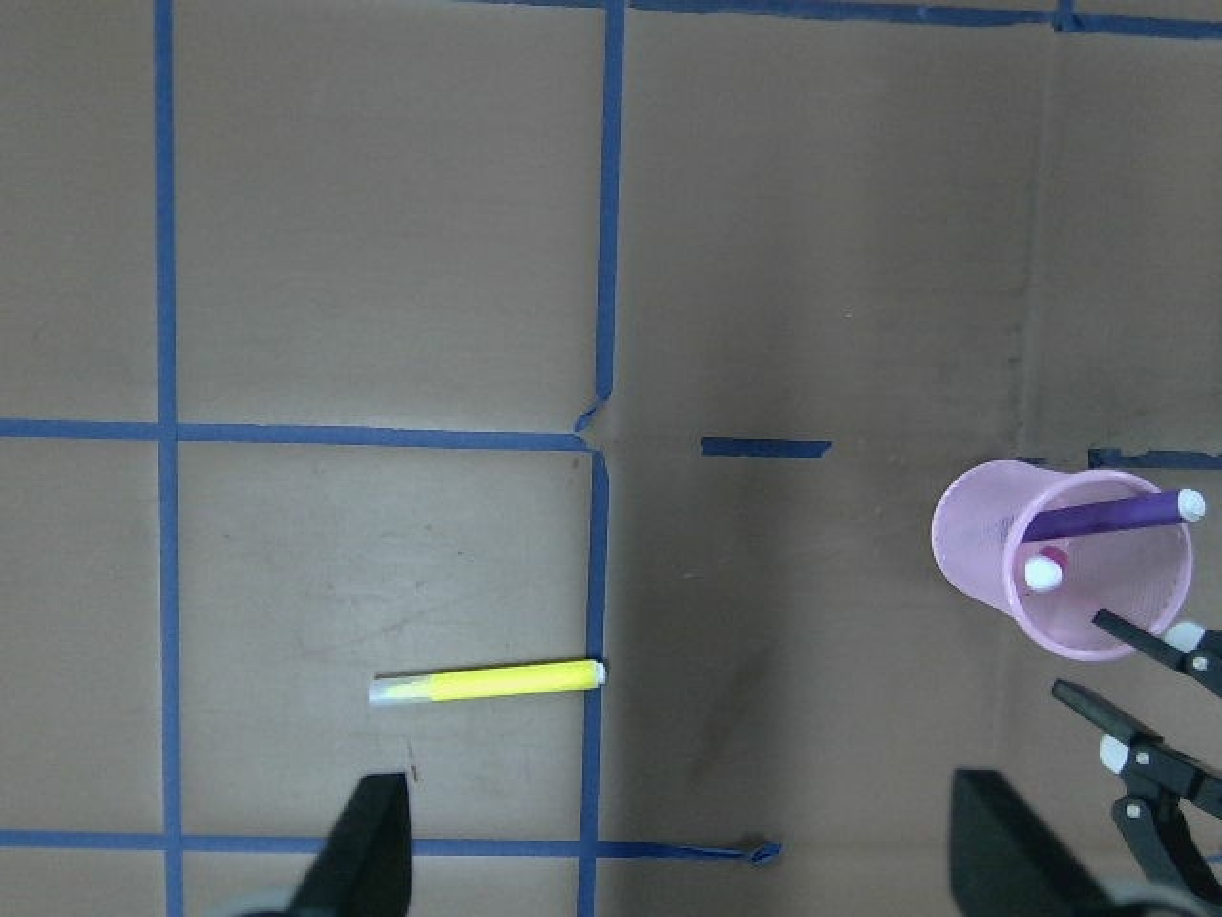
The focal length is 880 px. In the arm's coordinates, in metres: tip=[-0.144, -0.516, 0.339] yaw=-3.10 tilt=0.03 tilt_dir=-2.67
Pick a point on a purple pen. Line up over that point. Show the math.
Purple pen: at (1098, 512)
Spot straight below the gripper: (620, 509)
Error right in the image ≈ 0.222 m
Error up in the image ≈ 0.008 m
Image right, in the arm's axes = (cos(yaw), sin(yaw)) = (cos(-3.10), sin(-3.10)) = (-0.999, -0.042)
Image up, in the arm's axes = (-sin(yaw), cos(yaw)) = (0.042, -0.999)
Move = error right × image right + error up × image up = 0.222 × (-0.999, -0.042) + 0.008 × (0.042, -0.999) = (-0.221, -0.017) m
Target = tip + move = (-0.144, -0.516) + (-0.221, -0.017) = (-0.365, -0.533) m
Distance to move = √((-0.221)² + (-0.017)²) = 0.222 m
Lined up already (within 0.02 m)? 0.222 ≥ 0.02, so no
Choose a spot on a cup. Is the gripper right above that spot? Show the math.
Cup: at (993, 575)
Spot straight below the gripper: (620, 509)
Error right in the image ≈ 0.174 m
Error up in the image ≈ -0.022 m
Image right, in the arm's axes = (cos(yaw), sin(yaw)) = (cos(-3.10), sin(-3.10)) = (-0.999, -0.042)
Image up, in the arm's axes = (-sin(yaw), cos(yaw)) = (0.042, -0.999)
Move = error right × image right + error up × image up = 0.174 × (-0.999, -0.042) + (-0.022) × (0.042, -0.999) = (-0.175, 0.015) m
Target = tip + move = (-0.144, -0.516) + (-0.175, 0.015) = (-0.319, -0.501) m
Distance to move = √((-0.175)² + 0.015²) = 0.176 m
Lined up (within 0.02 m)? 0.176 ≥ 0.02, so no
